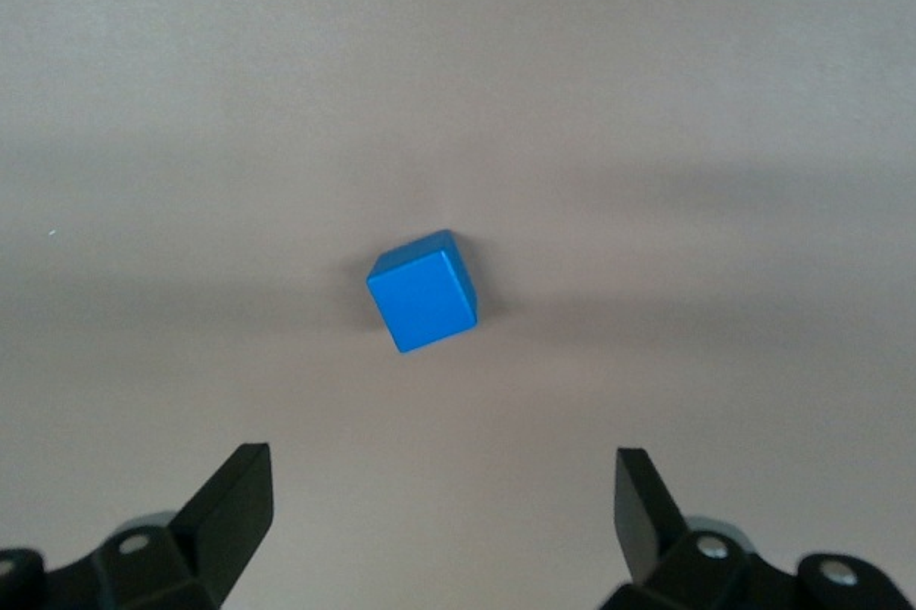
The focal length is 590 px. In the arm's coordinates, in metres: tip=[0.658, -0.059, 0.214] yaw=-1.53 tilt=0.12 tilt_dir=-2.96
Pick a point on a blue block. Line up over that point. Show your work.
Blue block: at (424, 291)
Spot straight below the gripper: (460, 285)
Offset right in the image ≈ -0.020 m
Offset up in the image ≈ -0.003 m
Image right, in the arm's axes = (cos(yaw), sin(yaw)) = (cos(-1.53), sin(-1.53)) = (0.041, -0.999)
Image up, in the arm's axes = (-sin(yaw), cos(yaw)) = (0.999, 0.041)
Move = offset right × image right + offset up × image up = -0.020 × (0.041, -0.999) + (-0.003) × (0.999, 0.041) = (-0.004, 0.020) m
Target = tip + move = (0.658, -0.059) + (-0.004, 0.020) = (0.654, -0.039) m
Length of the move = √((-0.004)² + 0.020²) = 0.02040 m
Lined up before moving (within 0.02 m)? 0.02040 ≥ 0.02, so no
